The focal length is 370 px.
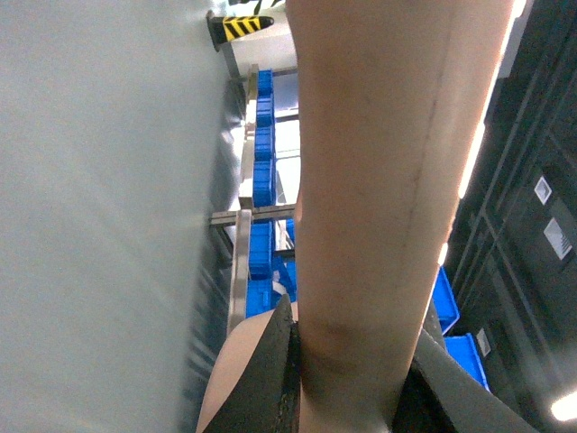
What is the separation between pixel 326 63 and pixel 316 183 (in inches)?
0.73

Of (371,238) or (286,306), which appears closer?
(371,238)

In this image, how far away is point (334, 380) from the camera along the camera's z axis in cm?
7.5

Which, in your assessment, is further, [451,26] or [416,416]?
[416,416]

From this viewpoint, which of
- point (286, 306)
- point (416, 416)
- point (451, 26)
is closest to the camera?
point (451, 26)

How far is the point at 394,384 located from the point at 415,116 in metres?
0.05

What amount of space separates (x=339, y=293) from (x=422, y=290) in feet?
0.05

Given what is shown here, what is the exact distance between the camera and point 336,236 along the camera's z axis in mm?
61

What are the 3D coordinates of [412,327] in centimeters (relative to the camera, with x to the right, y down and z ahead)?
(2.1, 1.9, 6.7)

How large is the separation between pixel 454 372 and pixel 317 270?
0.03 m

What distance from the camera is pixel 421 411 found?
0.07 m

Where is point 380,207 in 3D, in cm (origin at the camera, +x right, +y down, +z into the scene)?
(1.3, -0.3, 5.9)

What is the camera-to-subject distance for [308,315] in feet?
0.23

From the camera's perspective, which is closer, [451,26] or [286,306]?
[451,26]

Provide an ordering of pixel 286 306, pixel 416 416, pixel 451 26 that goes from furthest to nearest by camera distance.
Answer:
1. pixel 286 306
2. pixel 416 416
3. pixel 451 26

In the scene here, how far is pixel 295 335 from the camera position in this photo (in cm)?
7.9

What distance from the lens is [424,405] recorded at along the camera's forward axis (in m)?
0.07

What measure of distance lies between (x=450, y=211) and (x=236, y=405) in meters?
0.05

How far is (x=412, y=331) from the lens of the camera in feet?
0.22

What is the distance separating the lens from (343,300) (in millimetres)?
64

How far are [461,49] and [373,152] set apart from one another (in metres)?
0.02

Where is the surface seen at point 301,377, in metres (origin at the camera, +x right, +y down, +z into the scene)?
(0.001, 0.034, 0.080)

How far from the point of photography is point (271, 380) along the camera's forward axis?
0.07 metres
